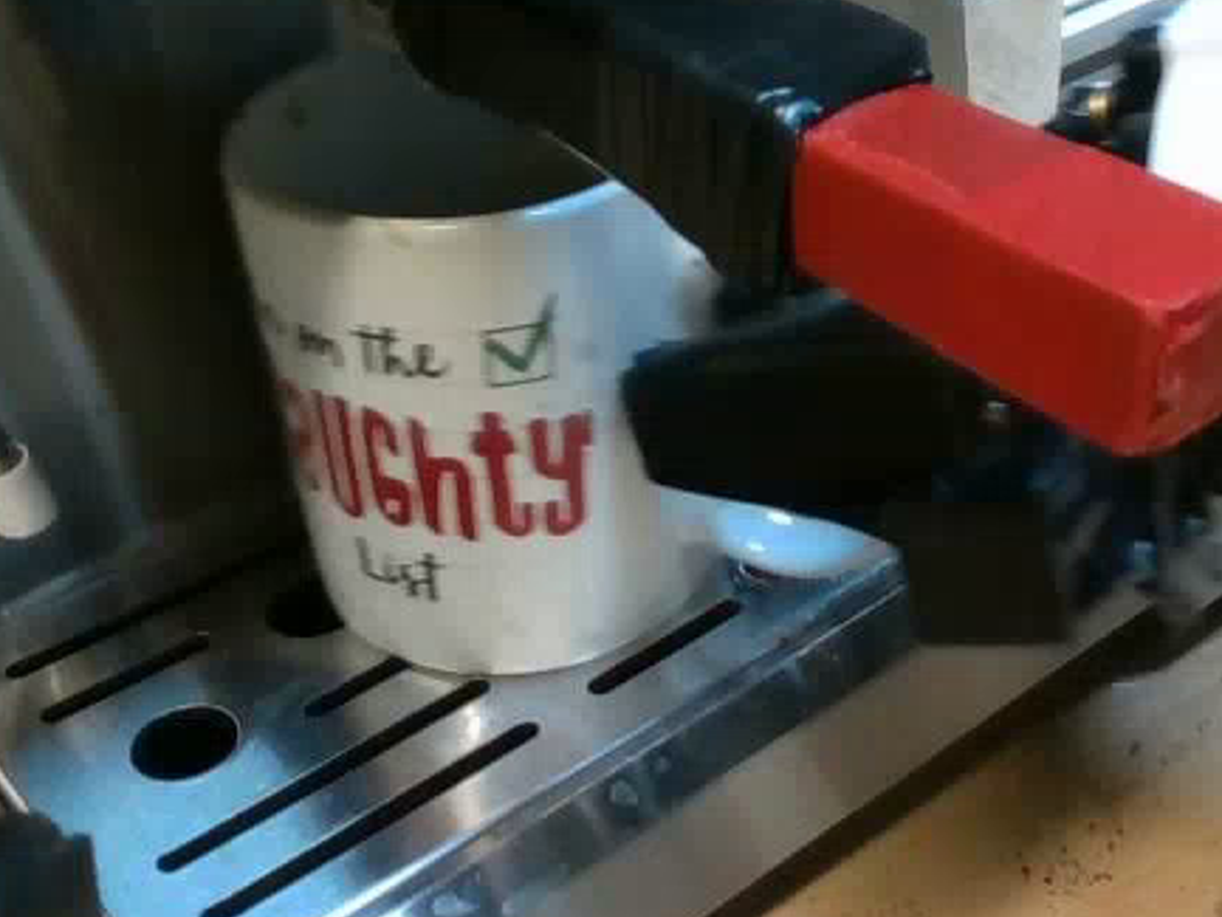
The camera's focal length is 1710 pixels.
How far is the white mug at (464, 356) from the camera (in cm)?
28.6
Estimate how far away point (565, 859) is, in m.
0.28
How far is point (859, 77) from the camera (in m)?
0.17
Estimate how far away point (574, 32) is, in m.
0.19
